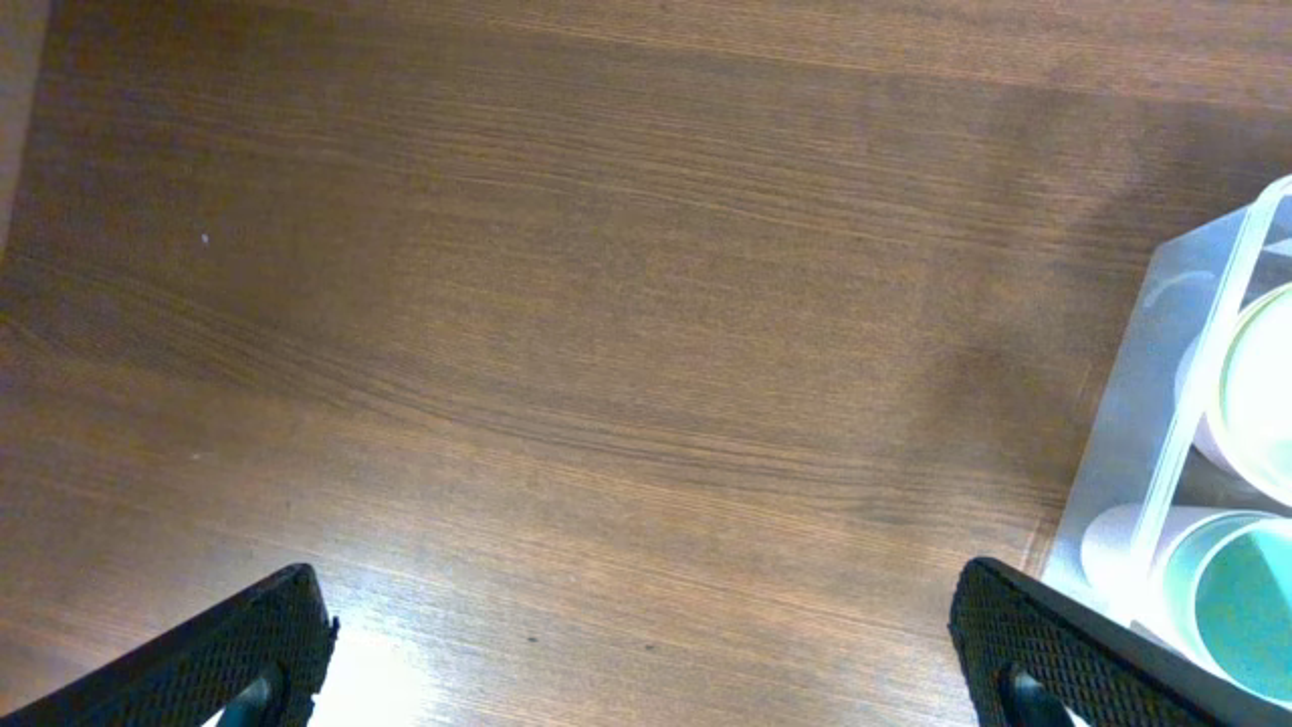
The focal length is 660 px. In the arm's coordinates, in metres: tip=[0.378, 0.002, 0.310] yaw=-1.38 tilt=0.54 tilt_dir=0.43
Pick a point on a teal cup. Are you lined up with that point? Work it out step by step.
Teal cup: pixel (1226, 574)
Going straight down, the gripper lands at: (719, 452)
Gap right in the image ≈ 0.234 m
Gap up in the image ≈ -0.047 m
Image right, in the arm's axes = (cos(yaw), sin(yaw)) = (cos(-1.38), sin(-1.38)) = (0.190, -0.982)
Image up, in the arm's axes = (-sin(yaw), cos(yaw)) = (0.982, 0.190)
Move = gap right · image right + gap up · image up = 0.234 · (0.190, -0.982) + (-0.047) · (0.982, 0.190) = (-0.002, -0.239) m
Goal = tip + move = (0.378, 0.002) + (-0.002, -0.239) = (0.376, -0.237) m
Length of the move = √((-0.002)² + (-0.239)²) = 0.239 m
Lined up (within 0.02 m)? 0.239 ≥ 0.02, so no
